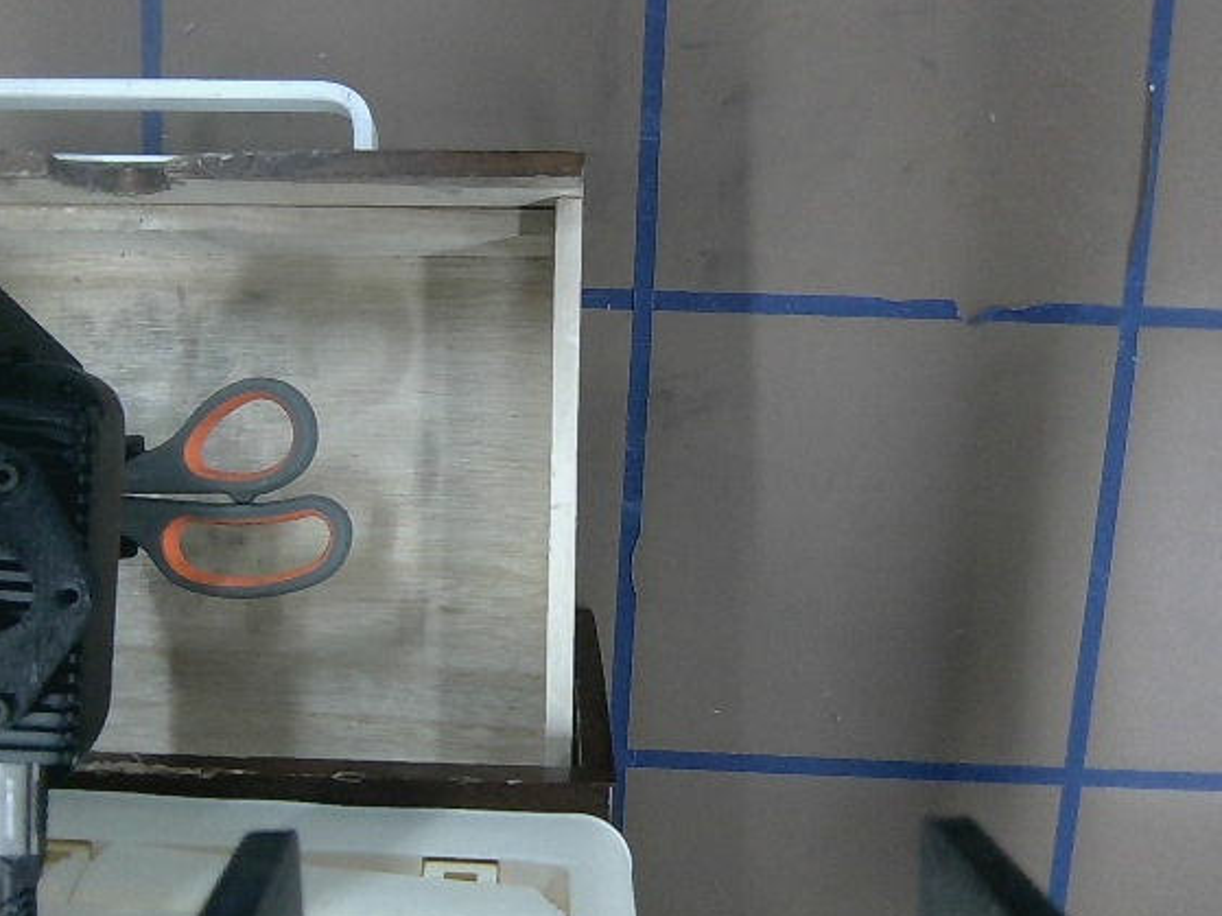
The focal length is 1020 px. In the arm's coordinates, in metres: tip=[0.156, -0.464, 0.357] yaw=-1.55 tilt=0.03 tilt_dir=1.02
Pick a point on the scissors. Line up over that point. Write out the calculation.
Scissors: pixel (180, 466)
Where the gripper would land: (582, 596)
Error right in the image ≈ -0.146 m
Error up in the image ≈ 0.046 m
Image right, in the arm's axes = (cos(yaw), sin(yaw)) = (cos(-1.55), sin(-1.55)) = (0.021, -1.000)
Image up, in the arm's axes = (-sin(yaw), cos(yaw)) = (1.000, 0.021)
Move = error right · image right + error up · image up = -0.146 · (0.021, -1.000) + 0.046 · (1.000, 0.021) = (0.043, 0.147) m
Target = tip + move = (0.156, -0.464) + (0.043, 0.147) = (0.199, -0.317) m
Distance to move = √(0.043² + 0.147²) = 0.153 m
Lined up already (within 0.02 m)? 0.153 ≥ 0.02, so no
